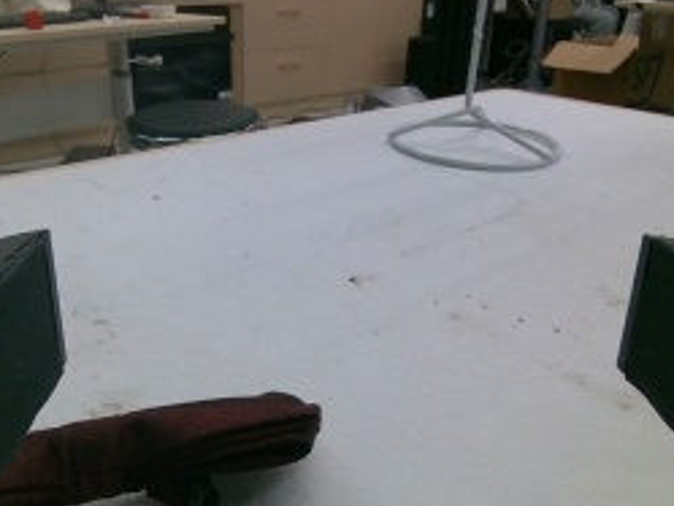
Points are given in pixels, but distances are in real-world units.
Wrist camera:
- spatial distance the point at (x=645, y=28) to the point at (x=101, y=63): 2.090 m
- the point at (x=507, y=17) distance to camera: 3.263 m
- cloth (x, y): (x=155, y=450)
